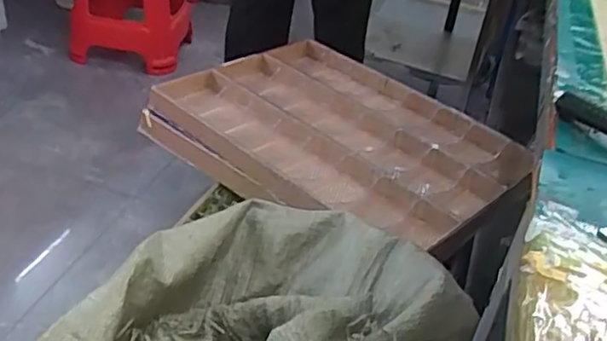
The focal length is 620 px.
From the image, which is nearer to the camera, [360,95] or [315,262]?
[315,262]

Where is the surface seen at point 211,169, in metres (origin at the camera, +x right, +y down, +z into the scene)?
(-0.172, -0.002, 1.159)

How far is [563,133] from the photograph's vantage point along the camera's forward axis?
1.414 ft

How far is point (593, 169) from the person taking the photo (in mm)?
391

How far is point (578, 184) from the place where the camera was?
37.7 centimetres

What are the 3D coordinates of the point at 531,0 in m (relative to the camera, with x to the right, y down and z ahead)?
(0.746, -0.556, 2.039)

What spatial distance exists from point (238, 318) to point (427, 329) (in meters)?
0.20

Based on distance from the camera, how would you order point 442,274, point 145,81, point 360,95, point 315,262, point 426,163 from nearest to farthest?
point 442,274 → point 315,262 → point 426,163 → point 360,95 → point 145,81

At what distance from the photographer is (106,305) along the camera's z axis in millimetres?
559

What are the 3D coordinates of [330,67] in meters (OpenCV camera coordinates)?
(0.062, -0.236, 1.432)

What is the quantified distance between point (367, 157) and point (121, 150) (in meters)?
0.80

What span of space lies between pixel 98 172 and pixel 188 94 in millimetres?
449

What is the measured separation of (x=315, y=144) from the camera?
1186 mm

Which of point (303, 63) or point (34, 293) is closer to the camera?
point (34, 293)

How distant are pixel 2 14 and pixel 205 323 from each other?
2.41 meters

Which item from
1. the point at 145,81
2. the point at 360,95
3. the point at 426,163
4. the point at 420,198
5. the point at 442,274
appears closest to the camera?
the point at 442,274

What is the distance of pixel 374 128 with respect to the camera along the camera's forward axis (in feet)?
4.04

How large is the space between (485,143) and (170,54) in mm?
1163

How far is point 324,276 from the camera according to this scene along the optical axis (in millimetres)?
724

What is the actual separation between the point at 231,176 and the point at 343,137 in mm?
231

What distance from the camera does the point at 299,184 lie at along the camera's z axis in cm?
105.8

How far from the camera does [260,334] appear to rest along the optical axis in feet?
2.25
